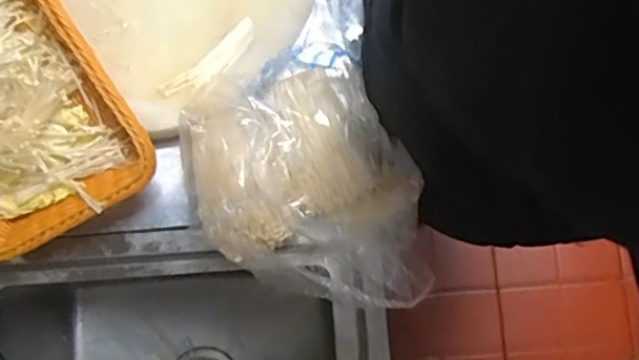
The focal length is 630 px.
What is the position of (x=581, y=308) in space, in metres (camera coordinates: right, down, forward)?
(0.629, 0.308, 1.529)

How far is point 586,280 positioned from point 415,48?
48.88 inches

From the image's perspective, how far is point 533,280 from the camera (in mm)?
1564

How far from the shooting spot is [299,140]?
0.62m

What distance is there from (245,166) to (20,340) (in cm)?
55.5

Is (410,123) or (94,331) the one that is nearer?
(410,123)

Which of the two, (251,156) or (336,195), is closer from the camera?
(251,156)

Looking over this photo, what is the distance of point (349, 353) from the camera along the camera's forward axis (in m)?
0.74

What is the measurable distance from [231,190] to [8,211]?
0.26 m

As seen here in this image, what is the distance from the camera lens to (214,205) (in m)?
0.68

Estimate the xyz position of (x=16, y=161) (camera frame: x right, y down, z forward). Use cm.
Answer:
(-31.6, -2.0, 65.3)

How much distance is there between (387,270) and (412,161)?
116 mm

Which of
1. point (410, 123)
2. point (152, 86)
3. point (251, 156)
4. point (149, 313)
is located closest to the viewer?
point (410, 123)

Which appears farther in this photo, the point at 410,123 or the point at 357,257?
the point at 357,257

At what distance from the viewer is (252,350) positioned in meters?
0.99

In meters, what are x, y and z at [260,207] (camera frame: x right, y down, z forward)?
(-0.061, 0.028, 0.647)

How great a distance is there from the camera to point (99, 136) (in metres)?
0.67

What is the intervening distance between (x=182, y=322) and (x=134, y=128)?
0.46 metres

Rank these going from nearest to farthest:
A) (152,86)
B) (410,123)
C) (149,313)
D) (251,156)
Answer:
(410,123), (251,156), (152,86), (149,313)

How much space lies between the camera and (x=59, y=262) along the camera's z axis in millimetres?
744

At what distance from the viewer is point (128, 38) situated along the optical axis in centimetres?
71.2

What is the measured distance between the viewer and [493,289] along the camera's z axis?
1572mm

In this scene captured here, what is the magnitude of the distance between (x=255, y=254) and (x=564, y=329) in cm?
108.9
